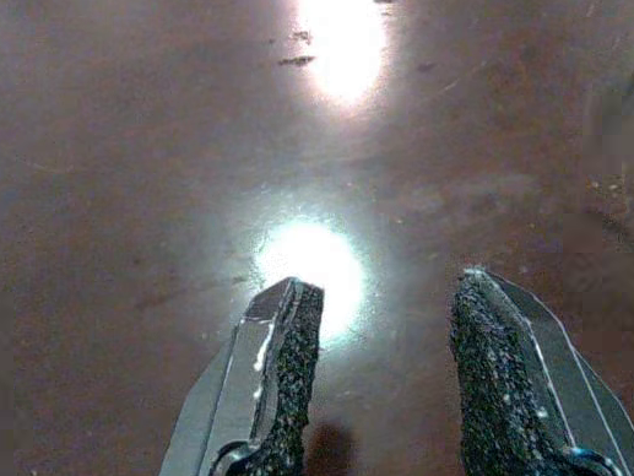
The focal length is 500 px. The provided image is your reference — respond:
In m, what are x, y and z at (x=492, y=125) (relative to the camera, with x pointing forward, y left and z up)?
(0.190, -0.068, 0.043)

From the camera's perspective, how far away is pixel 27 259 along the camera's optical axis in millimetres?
166

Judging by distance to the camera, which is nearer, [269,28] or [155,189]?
[155,189]

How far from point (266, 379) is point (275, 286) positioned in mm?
29

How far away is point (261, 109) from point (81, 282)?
9.6 centimetres

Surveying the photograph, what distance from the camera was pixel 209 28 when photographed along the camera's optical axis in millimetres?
253

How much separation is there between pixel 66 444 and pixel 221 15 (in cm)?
21.4

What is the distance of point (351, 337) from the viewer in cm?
14.2

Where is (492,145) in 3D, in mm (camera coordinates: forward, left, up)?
(185, -66, 35)

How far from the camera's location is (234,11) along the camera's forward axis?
0.261 metres

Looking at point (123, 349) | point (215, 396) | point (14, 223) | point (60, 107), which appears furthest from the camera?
point (60, 107)

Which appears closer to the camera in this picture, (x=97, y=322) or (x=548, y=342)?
(x=548, y=342)

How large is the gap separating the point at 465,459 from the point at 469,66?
0.167 m

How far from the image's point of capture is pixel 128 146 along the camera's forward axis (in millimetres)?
199

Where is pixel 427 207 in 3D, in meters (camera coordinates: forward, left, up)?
(0.170, -0.038, 0.010)

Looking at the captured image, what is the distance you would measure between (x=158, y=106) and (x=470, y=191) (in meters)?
0.134

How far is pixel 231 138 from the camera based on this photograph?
0.196 meters

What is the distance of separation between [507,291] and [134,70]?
0.206 m

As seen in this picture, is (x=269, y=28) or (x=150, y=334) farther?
(x=269, y=28)

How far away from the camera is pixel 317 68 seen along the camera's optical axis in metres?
0.221

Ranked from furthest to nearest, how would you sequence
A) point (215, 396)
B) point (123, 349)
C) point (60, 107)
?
point (60, 107)
point (123, 349)
point (215, 396)

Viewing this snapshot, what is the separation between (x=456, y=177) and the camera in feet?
0.579

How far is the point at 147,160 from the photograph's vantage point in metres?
0.192
